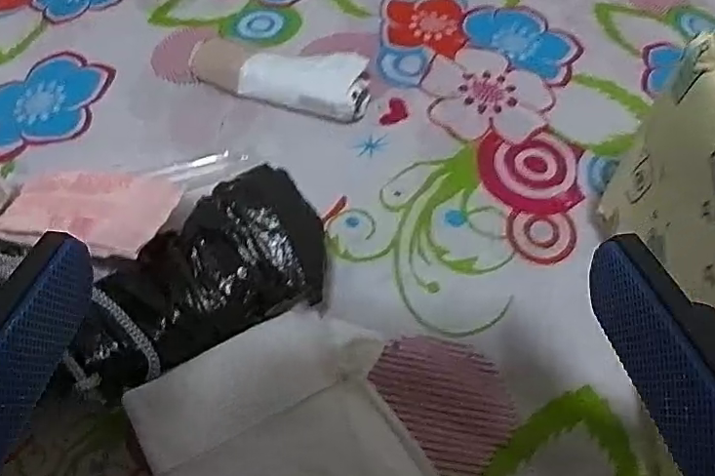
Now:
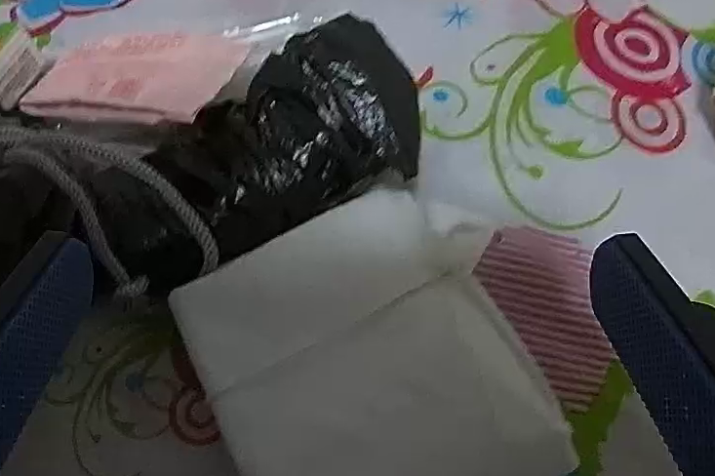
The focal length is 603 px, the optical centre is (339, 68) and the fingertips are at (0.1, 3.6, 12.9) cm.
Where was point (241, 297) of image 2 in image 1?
[180, 395]
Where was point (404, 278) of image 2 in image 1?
[309, 382]
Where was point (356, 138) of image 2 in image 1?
[270, 271]
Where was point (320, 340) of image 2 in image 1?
[242, 432]
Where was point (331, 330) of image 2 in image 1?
[250, 424]
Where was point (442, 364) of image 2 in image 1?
[338, 450]
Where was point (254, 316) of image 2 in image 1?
[191, 411]
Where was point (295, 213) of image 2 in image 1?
[222, 330]
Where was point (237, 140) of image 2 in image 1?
[175, 269]
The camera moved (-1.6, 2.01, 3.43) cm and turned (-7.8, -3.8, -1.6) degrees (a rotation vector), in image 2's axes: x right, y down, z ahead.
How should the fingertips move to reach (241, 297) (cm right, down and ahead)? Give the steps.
In image 1: (180, 395)
Lens distortion: too large to triangulate
Depth ≈ 13.8 cm
Right of the camera ≈ -2.4 cm
Down from the camera ≈ 5.6 cm
From the fingertips = (right, down, depth) − fingertips = (-2.4, 5.6, 13.8) − (0.1, 3.6, 12.9) = (-2.5, 2.0, 0.9) cm
Between the fingers? no
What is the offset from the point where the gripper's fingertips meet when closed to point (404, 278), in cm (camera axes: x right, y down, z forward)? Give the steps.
In image 1: (309, 382)
Lens distortion: too large to triangulate
Depth ≈ 13.7 cm
Right of the camera ≈ 1.5 cm
Down from the camera ≈ 5.0 cm
From the fingertips = (right, down, depth) − fingertips = (1.5, 5.0, 13.7) − (0.1, 3.6, 12.9) = (1.4, 1.4, 0.8) cm
Between the fingers? maybe
